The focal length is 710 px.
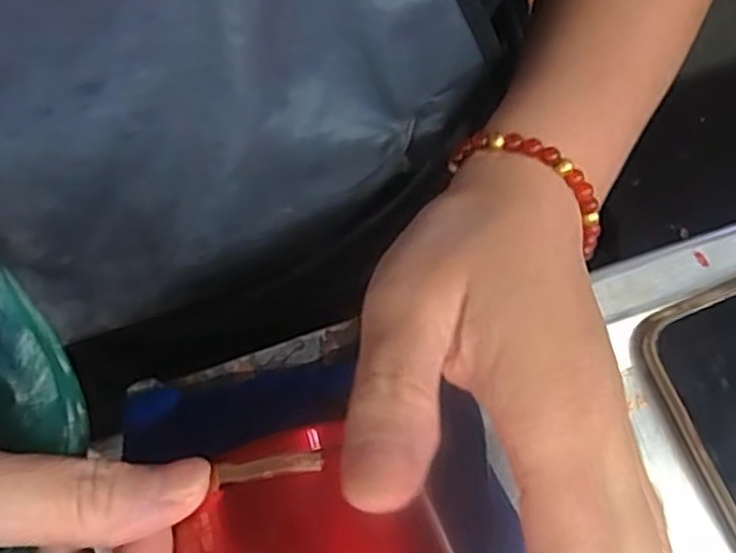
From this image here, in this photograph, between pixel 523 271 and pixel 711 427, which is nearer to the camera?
pixel 523 271

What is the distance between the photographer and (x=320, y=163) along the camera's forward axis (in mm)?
249

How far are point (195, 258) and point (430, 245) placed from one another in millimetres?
106

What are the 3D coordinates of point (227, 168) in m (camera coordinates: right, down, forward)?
(-0.047, -0.037, 0.242)

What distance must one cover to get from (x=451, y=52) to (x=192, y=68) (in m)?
0.088

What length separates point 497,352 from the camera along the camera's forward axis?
0.593 feet

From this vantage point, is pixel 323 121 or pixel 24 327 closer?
pixel 24 327

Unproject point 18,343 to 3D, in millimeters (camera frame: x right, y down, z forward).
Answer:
(-95, 18, 197)

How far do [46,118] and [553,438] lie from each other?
175 millimetres

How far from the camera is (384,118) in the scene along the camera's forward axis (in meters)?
0.252

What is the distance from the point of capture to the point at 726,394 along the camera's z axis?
0.272m

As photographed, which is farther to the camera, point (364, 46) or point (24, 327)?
point (364, 46)

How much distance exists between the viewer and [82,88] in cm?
21.7

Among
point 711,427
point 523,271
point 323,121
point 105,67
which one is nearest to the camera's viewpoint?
point 523,271

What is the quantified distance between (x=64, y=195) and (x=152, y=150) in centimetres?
3.5

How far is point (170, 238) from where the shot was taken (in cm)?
26.1

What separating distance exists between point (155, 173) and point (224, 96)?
42mm

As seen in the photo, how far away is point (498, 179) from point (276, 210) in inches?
3.30

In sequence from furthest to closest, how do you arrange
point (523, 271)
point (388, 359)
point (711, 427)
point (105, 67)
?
point (711, 427) → point (105, 67) → point (523, 271) → point (388, 359)

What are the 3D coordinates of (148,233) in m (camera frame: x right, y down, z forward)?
(-0.081, -0.016, 0.264)

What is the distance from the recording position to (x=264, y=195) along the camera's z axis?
9.82 inches

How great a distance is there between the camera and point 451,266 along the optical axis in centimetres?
18.9

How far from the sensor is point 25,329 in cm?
19.7
